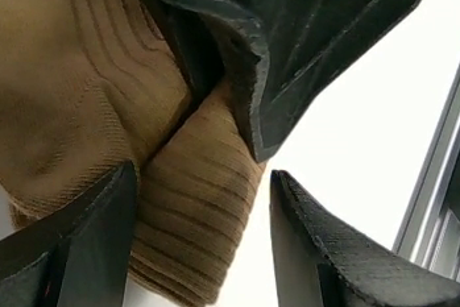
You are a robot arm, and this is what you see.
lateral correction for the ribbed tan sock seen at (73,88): left
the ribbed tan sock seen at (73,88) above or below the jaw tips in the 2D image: above
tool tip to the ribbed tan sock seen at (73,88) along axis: 26 millimeters
